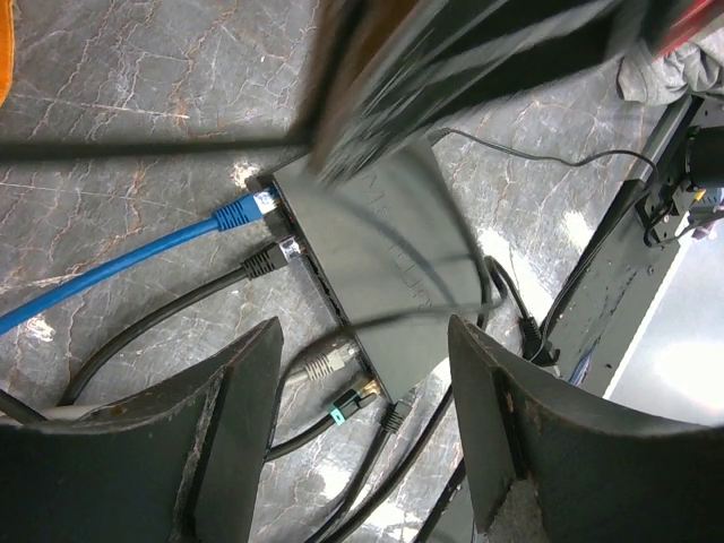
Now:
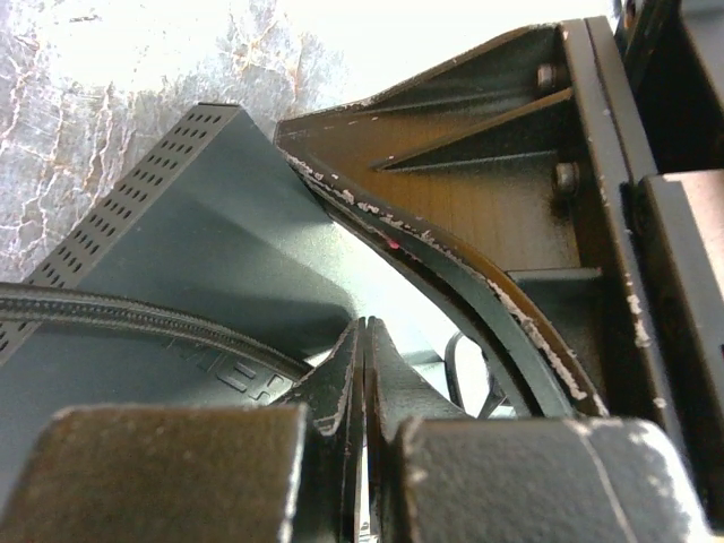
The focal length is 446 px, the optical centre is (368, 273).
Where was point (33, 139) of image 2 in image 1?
[292, 65]
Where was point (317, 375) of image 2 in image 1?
on the gripper
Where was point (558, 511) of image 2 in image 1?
on the gripper
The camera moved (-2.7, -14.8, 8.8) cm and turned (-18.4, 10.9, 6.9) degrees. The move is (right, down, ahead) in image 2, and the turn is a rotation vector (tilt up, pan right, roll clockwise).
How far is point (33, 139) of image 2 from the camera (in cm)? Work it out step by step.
In image 1: (292, 65)
Lens distortion: small
Corrected for the turn = (292, 65) rotated by (18.4, -10.9, -6.9) degrees = (124, -152)
Parallax in y = -152 - 139 = -291 px
Pixels from centre = -152 - 273 = -425 px
Depth = (focal length * move down - pixels from centre * move ahead) / parallax = (446 * (-14.8) - (-425) * 8.8) / (-291) = (-6600.8 - (-3740)) / (-291) = -2860.8 / (-291) = 9.8 cm
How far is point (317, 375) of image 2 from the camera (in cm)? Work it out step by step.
In image 1: it moves with the camera, so can't triangulate
Estimated depth: about 9.5 cm
